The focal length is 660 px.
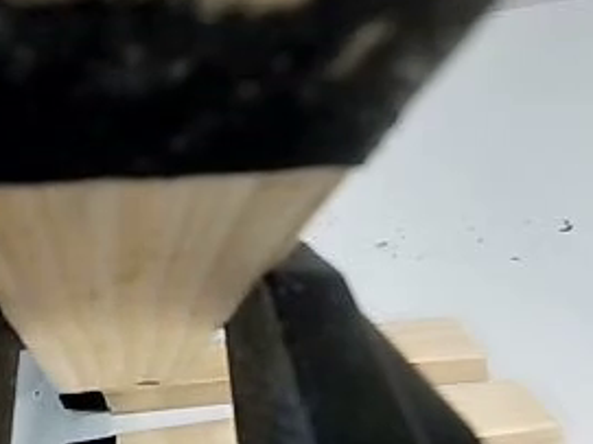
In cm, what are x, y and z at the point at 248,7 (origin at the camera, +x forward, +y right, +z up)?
(3.5, -0.3, 1.1)

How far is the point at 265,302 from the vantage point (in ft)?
0.242

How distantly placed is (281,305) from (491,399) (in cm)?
31.2

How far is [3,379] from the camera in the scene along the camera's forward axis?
0.077 meters

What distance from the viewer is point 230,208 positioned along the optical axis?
2.17 inches

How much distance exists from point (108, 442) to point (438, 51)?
1.104 feet

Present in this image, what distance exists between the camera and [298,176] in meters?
0.052

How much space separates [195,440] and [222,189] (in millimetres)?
308

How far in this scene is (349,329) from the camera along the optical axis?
0.071 m

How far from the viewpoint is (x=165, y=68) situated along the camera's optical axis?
1.49 inches

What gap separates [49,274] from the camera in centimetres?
6.0

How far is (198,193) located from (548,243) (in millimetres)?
452

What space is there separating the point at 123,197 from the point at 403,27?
2.4 centimetres

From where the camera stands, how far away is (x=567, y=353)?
1.296ft

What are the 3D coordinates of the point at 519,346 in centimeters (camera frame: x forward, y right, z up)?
(40.1, 11.8, -6.8)

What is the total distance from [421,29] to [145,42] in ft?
0.052

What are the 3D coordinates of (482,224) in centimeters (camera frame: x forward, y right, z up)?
(49.6, 12.4, -0.1)

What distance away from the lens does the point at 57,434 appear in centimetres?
35.8
